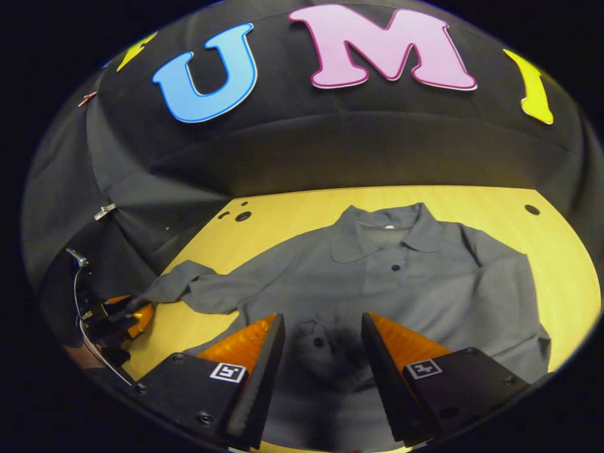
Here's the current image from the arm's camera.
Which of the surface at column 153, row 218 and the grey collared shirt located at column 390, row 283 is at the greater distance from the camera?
the surface at column 153, row 218
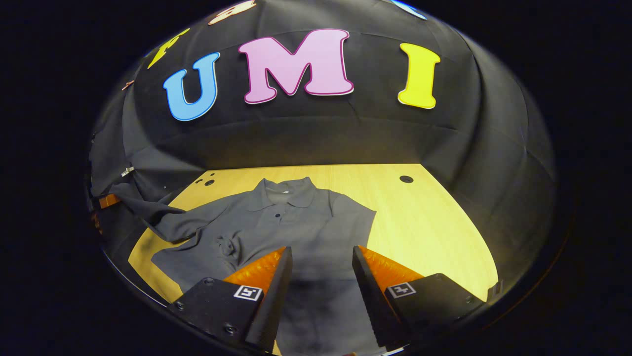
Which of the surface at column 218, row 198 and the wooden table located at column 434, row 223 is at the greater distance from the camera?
the surface at column 218, row 198
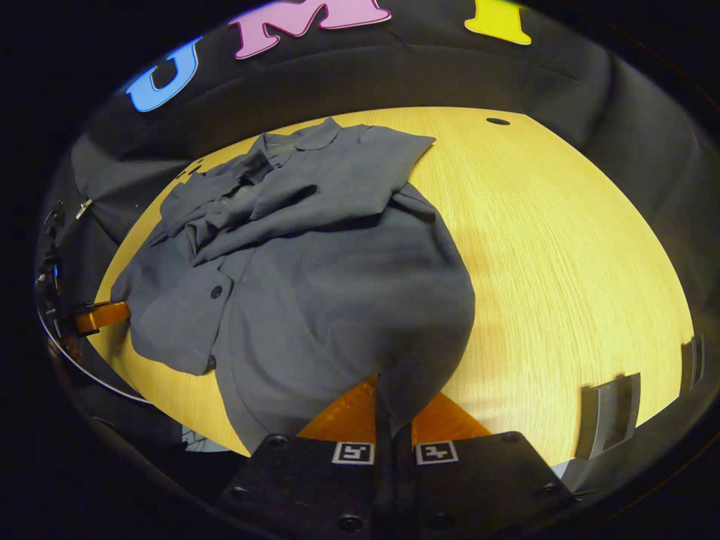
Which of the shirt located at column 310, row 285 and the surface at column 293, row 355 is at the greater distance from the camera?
the shirt located at column 310, row 285
